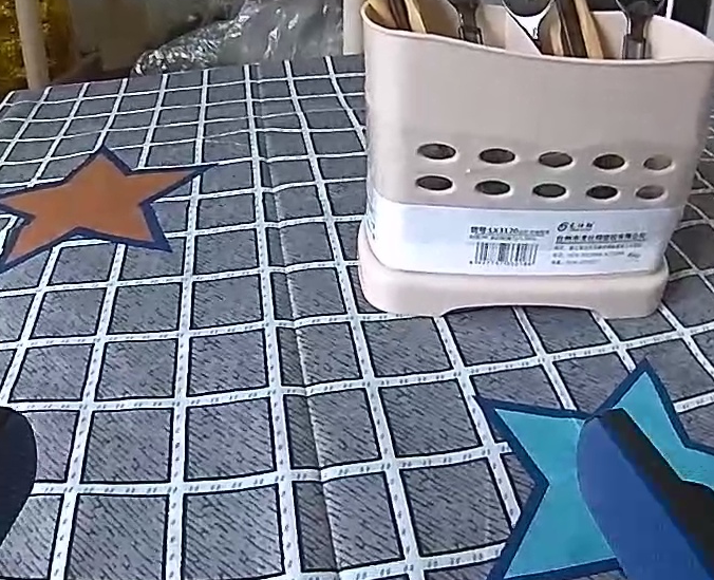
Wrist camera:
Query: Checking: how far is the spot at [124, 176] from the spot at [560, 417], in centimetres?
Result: Straight line: 31.2 centimetres.
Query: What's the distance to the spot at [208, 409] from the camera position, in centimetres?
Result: The spot at [208, 409] sits about 25.5 centimetres away.
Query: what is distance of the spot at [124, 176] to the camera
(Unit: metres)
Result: Its depth is about 0.411 metres.
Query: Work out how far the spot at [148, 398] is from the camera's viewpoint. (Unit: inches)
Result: About 10.1 inches.
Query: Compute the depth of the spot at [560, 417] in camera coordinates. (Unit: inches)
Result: The camera is 10.0 inches from the spot at [560, 417].
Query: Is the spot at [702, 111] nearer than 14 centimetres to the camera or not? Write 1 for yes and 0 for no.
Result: 0
